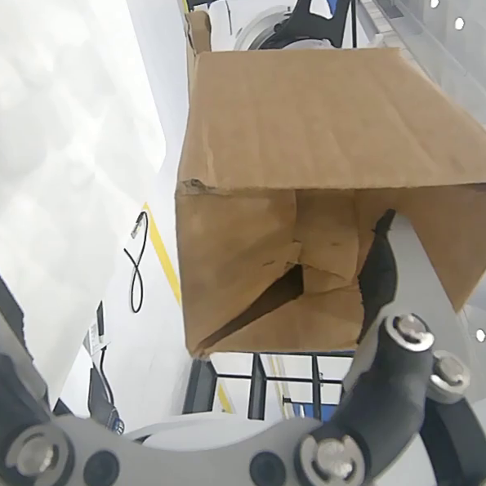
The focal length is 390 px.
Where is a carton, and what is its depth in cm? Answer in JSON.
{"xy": [327, 123], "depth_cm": 11.4}
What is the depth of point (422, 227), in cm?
11.4
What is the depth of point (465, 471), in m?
0.063
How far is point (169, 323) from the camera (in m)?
2.136
